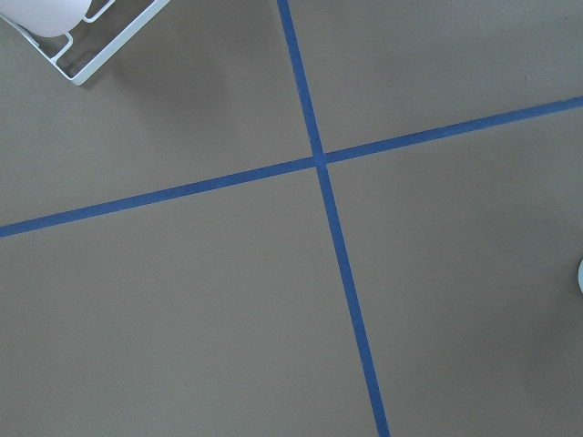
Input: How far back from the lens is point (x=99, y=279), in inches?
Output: 15.3 in.
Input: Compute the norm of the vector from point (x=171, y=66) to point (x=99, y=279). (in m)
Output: 0.210 m.
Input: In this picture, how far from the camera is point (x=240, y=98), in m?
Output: 0.396 m.
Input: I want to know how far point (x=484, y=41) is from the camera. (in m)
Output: 0.397 m.
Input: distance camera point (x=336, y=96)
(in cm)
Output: 39.5 cm.
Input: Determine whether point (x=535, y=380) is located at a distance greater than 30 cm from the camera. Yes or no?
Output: Yes.
